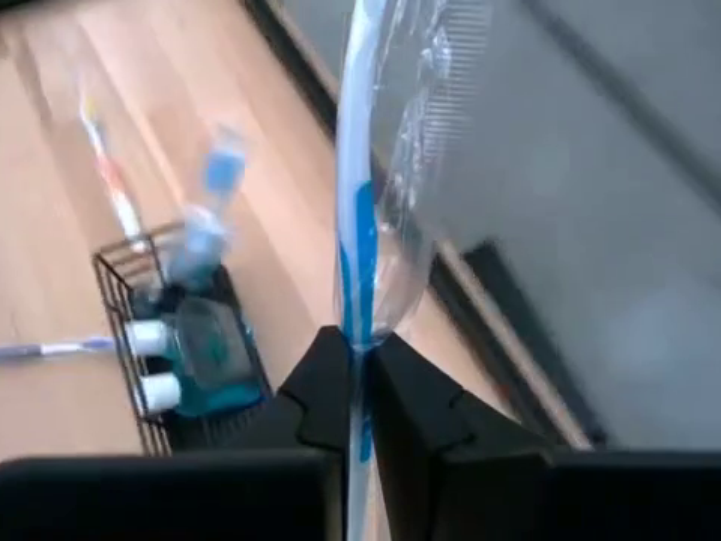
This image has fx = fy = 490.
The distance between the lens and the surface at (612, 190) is 147.5 centimetres.
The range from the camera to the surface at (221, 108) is 45.2 centimetres.
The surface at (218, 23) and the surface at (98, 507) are 54.6 centimetres apart.
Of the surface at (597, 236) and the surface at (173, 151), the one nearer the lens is the surface at (173, 151).
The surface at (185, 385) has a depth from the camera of 29.3 centimetres.
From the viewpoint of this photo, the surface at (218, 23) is 48.9 centimetres away.
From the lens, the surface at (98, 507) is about 3.4 centimetres away.
